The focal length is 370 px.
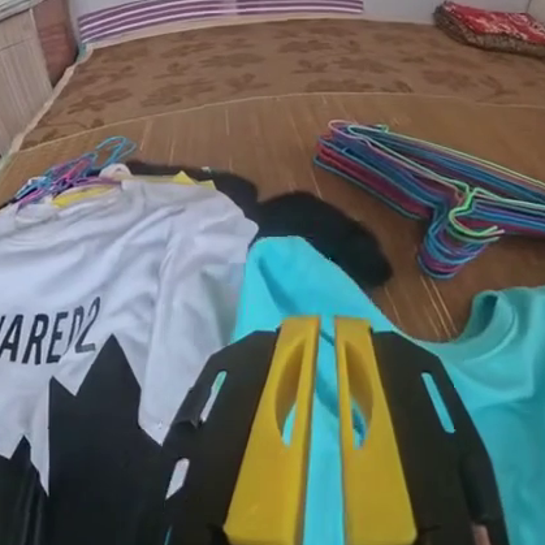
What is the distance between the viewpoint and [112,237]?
0.425 meters

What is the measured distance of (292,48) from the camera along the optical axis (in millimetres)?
1262

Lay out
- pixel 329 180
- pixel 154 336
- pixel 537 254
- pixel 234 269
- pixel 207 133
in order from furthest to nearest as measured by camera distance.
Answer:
pixel 207 133 → pixel 329 180 → pixel 537 254 → pixel 234 269 → pixel 154 336

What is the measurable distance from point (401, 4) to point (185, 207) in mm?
1938

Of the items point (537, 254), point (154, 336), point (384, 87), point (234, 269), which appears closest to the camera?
point (154, 336)

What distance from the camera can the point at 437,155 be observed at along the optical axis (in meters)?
0.575

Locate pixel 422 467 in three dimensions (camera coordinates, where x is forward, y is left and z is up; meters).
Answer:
(0.064, -0.030, -0.040)

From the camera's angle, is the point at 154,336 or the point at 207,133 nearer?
the point at 154,336

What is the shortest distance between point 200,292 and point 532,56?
6.792 feet

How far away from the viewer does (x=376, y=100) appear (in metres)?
0.920

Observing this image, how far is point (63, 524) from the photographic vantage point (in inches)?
10.24

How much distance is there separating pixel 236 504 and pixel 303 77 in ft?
3.864

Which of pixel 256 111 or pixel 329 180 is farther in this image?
pixel 256 111

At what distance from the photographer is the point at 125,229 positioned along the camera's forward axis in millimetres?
425

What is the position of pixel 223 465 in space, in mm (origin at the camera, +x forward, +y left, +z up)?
(71, 12, -40)

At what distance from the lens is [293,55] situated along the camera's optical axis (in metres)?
1.210

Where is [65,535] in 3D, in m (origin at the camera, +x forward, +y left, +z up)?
(0.253, 0.200, -0.227)

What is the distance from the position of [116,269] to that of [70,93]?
3.835ft

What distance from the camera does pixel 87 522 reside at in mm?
260

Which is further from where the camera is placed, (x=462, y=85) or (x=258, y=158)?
(x=462, y=85)

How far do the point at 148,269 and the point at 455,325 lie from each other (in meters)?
0.386

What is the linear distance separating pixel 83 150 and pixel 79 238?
1.736ft

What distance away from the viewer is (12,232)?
19.27 inches
